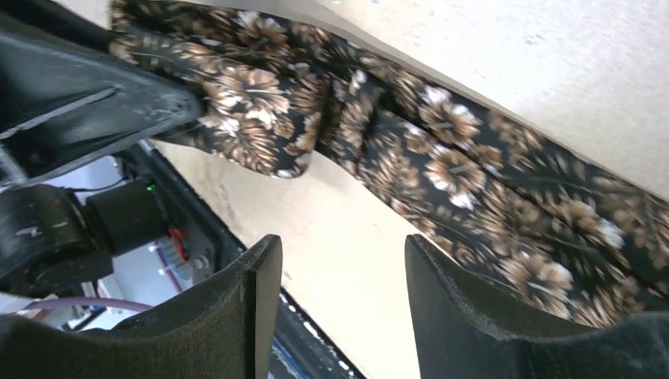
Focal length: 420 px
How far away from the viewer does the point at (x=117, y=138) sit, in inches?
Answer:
Roughly 7.4 inches
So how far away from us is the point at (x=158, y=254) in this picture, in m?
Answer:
Roughly 0.505 metres
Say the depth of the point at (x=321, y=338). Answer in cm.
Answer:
Roughly 30.6 centimetres
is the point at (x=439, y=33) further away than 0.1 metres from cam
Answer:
Yes
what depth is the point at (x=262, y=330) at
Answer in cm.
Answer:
Roughly 11.3 centimetres
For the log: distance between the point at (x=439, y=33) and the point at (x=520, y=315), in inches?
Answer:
Roughly 4.5 inches
